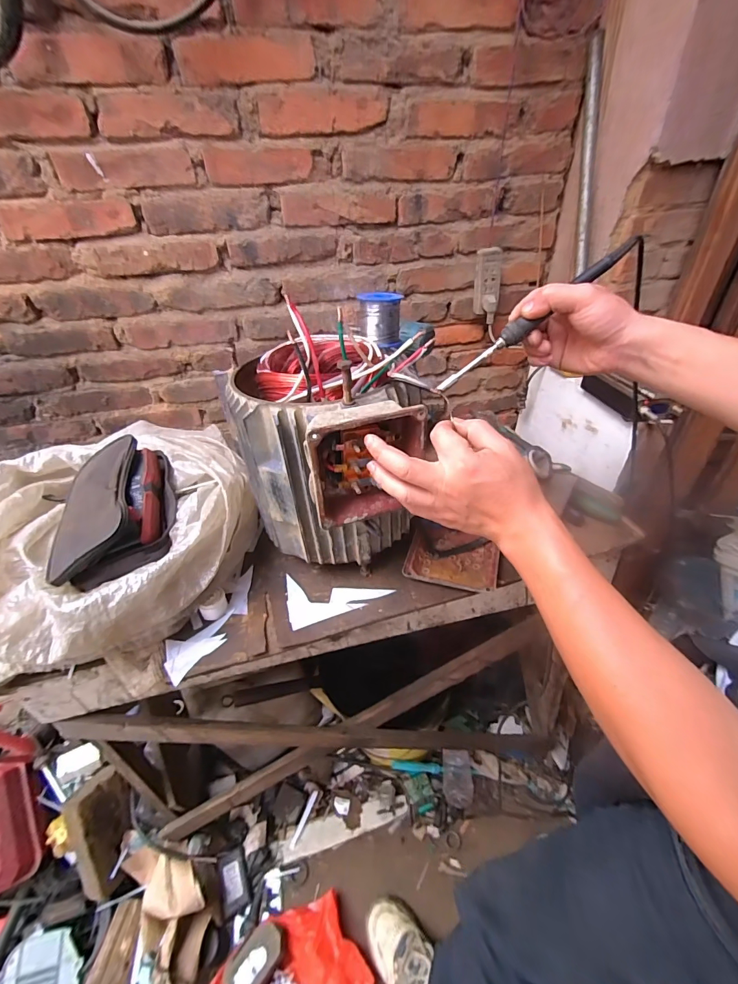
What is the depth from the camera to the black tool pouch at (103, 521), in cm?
52.0
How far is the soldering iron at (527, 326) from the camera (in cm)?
39.7
